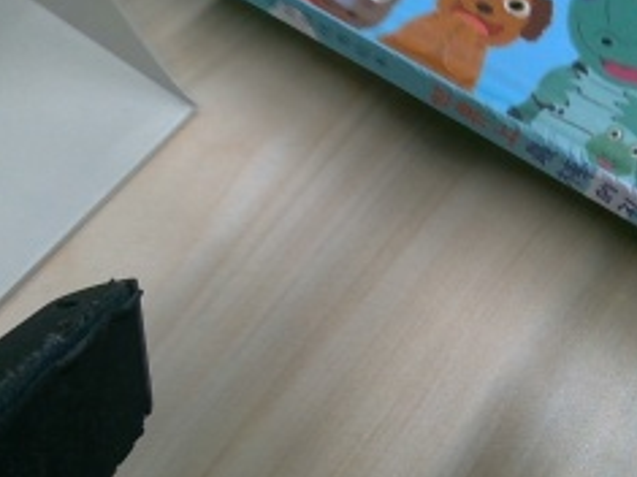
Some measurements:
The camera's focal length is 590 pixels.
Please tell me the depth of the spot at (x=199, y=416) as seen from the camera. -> 5.3 inches or so.
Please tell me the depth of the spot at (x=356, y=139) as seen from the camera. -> 6.4 inches or so.
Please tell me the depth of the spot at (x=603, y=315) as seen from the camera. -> 5.5 inches or so.
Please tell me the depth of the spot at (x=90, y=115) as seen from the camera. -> 6.5 inches or so.
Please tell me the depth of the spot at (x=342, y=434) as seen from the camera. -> 5.2 inches or so.
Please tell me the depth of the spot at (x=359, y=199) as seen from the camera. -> 6.1 inches or so.
